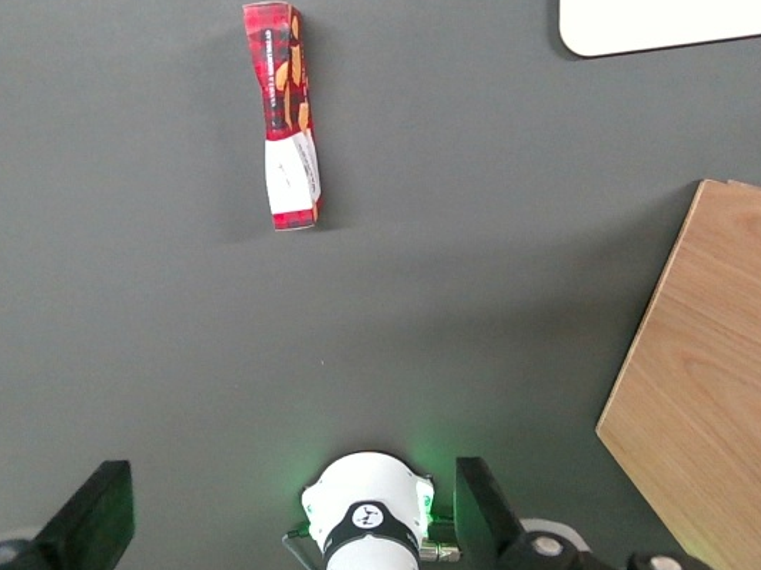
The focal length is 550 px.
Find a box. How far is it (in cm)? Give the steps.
Pixel: (282, 117)
Endpoints: (270, 1), (297, 229)
Size in pixels = √((297 - 270)² + (229 - 1)²) = 230 px
Actual size ≈ 20.9 cm
Distance from the camera = focal length × actual size / size in pixels = 550 × 20.9 / 230 = 50.0 cm
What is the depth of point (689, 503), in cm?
55.8
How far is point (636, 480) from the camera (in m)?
0.64
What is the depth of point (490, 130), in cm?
62.4
